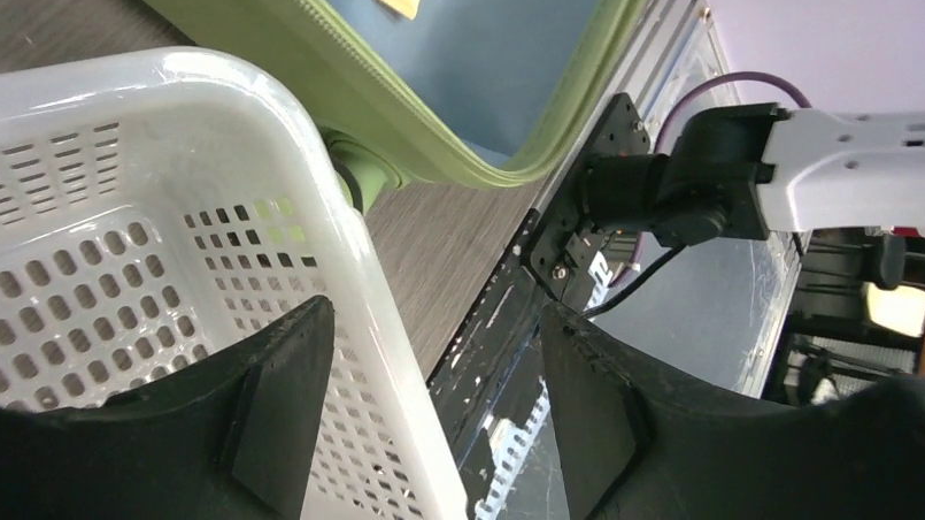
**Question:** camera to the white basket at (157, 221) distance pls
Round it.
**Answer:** 23 cm.

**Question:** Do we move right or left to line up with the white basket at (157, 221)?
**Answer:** Left.

